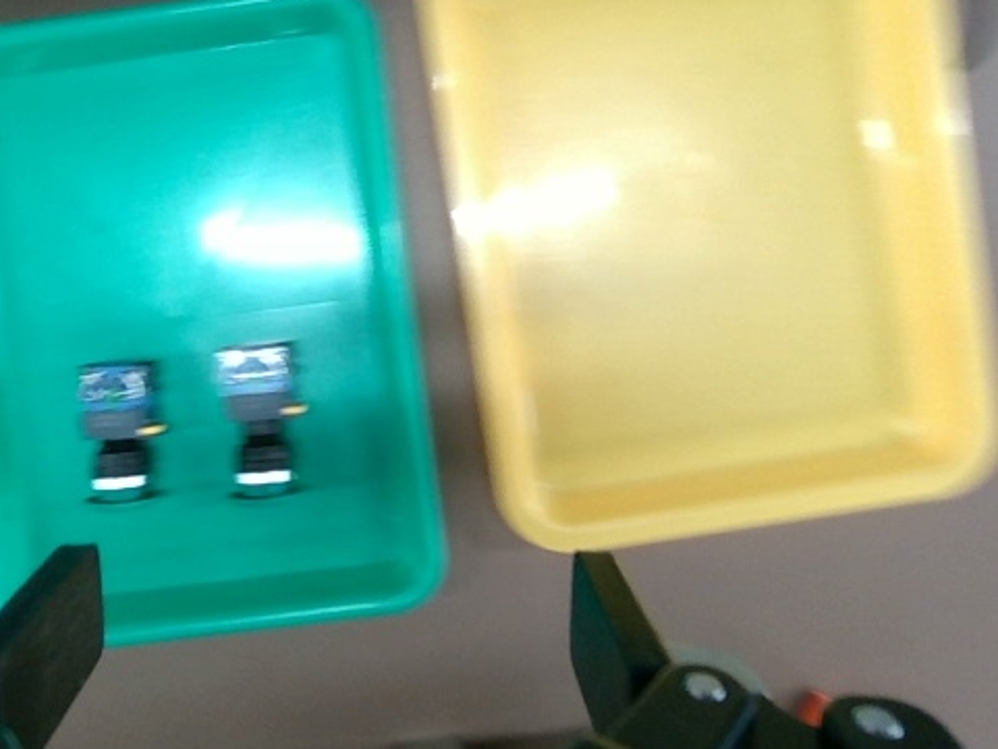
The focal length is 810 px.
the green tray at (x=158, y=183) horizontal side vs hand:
left
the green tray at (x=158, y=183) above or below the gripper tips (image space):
above
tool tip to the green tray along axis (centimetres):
29.5
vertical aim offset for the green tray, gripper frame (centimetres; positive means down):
-8.0
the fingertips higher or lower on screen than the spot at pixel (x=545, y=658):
higher
